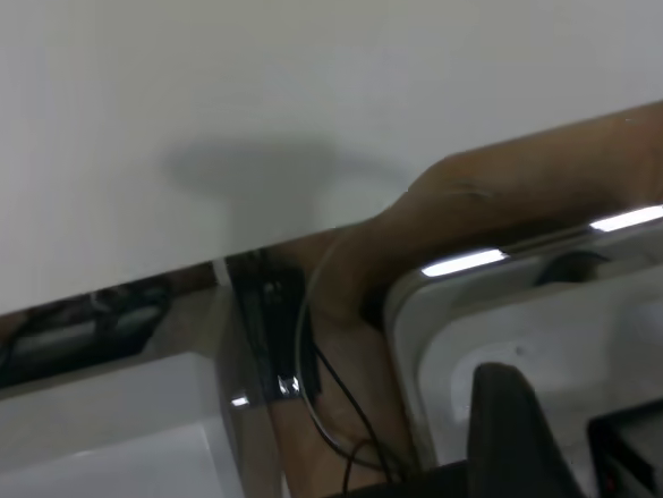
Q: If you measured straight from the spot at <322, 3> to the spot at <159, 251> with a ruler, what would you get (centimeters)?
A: 17.2
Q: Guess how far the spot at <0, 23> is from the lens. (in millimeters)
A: 385
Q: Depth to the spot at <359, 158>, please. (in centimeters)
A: 41.7
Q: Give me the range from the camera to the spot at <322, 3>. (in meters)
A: 0.400
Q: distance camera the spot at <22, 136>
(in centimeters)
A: 39.6
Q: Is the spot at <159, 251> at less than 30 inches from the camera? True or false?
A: True.
